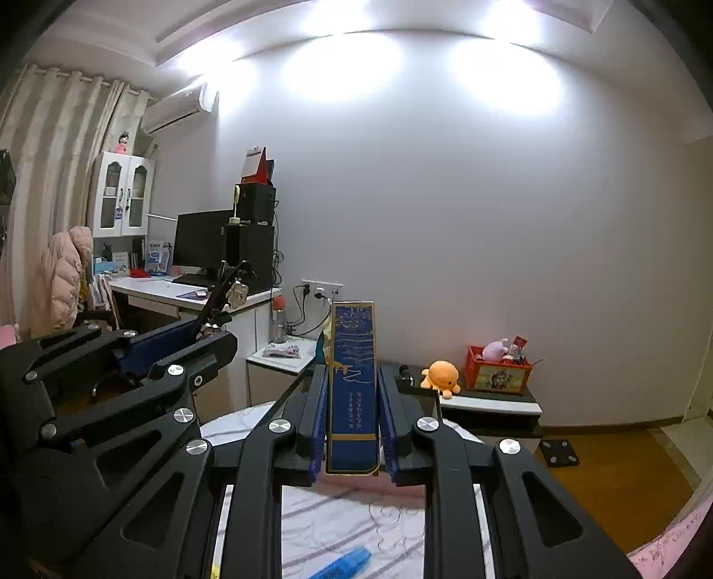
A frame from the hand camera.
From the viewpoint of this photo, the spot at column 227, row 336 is 0.13 m away.
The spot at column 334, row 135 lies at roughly 1.35 m from the camera.
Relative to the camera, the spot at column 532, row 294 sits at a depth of 1.25 m.
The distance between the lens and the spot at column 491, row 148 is 1.16 m.
